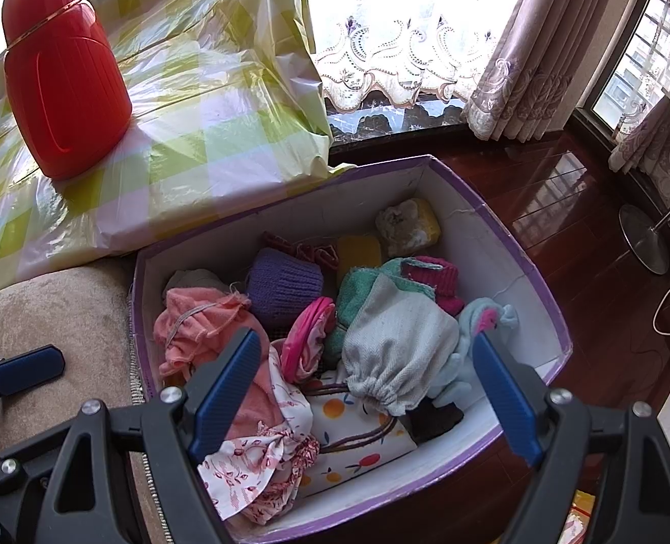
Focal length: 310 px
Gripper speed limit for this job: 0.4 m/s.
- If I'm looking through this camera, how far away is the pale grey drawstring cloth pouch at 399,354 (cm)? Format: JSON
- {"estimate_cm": 21.9}
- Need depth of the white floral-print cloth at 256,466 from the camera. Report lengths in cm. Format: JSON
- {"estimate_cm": 18.5}
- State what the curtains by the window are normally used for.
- Blocking light and giving privacy
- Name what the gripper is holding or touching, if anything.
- Nothing; its jaws are open and empty
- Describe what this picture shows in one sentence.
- A two-fingered gripper is held over a white box with a purple rim, full of cloth items and soft things, beside a table with a checked plastic cover.
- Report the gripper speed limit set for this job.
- 0.4 m/s
